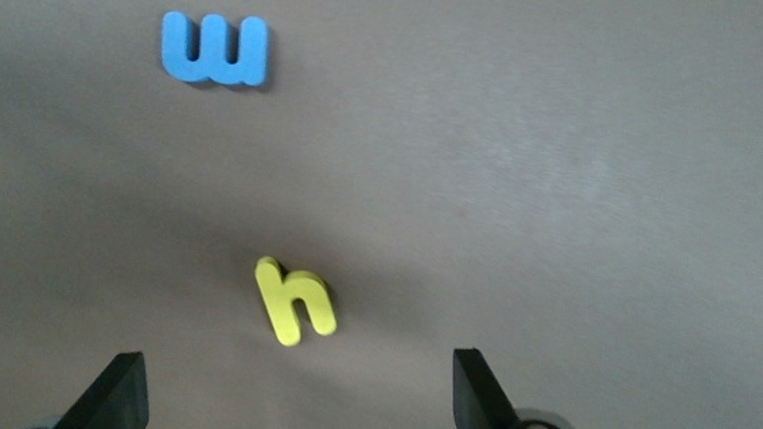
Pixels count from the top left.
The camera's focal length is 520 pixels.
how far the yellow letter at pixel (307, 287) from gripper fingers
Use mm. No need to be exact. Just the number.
37
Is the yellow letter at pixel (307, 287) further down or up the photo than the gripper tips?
up
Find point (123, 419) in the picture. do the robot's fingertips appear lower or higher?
higher
